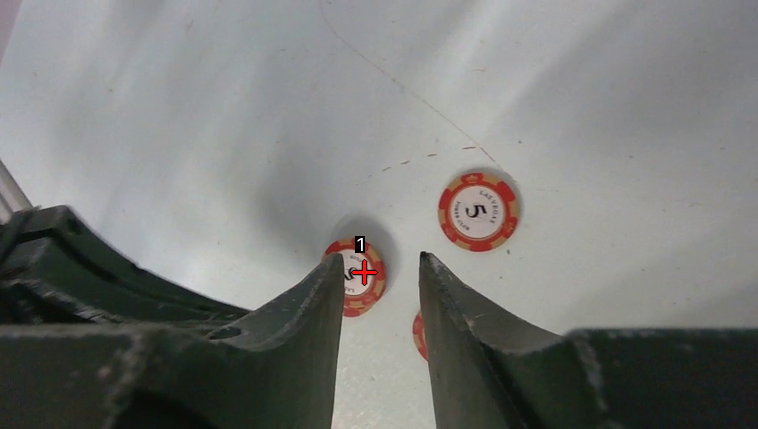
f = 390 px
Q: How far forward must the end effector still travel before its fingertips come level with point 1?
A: About 2.9 cm.
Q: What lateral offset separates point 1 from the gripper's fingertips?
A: Estimate: 0.9 cm to the left.
